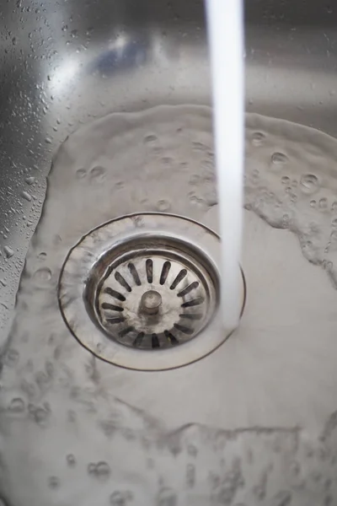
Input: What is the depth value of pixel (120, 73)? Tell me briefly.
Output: Looks like 626 millimetres.
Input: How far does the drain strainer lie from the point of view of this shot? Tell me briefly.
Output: Approximately 563 millimetres.
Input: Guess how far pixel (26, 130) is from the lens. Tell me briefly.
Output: It's about 598 millimetres away.
